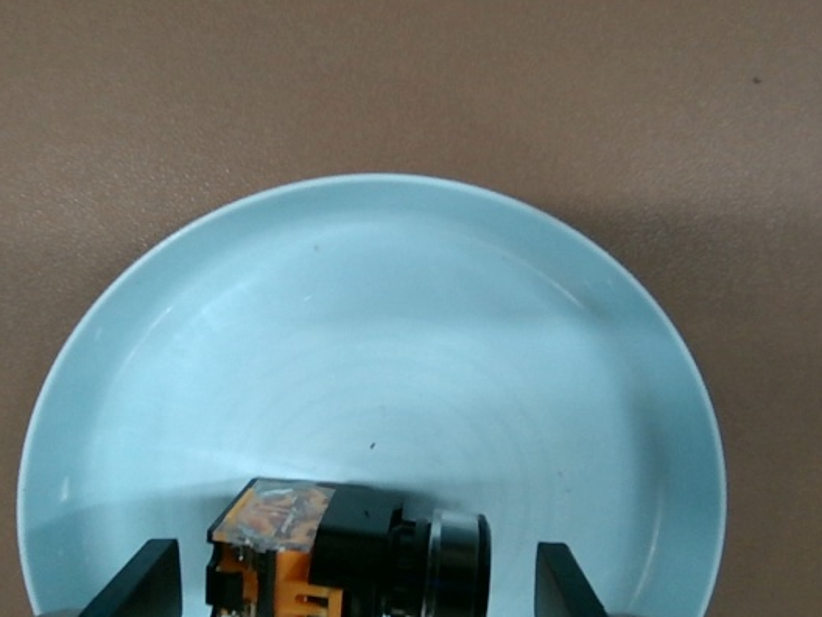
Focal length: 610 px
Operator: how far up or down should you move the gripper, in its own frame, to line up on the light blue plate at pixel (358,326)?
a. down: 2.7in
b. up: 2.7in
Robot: b.
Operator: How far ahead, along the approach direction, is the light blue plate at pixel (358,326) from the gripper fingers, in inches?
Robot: 0.2in.
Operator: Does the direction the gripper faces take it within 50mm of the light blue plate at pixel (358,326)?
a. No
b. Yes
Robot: a.
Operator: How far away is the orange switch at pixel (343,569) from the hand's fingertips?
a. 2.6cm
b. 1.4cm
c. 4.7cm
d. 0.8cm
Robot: a.
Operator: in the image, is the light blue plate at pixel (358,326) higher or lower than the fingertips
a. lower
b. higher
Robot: b.
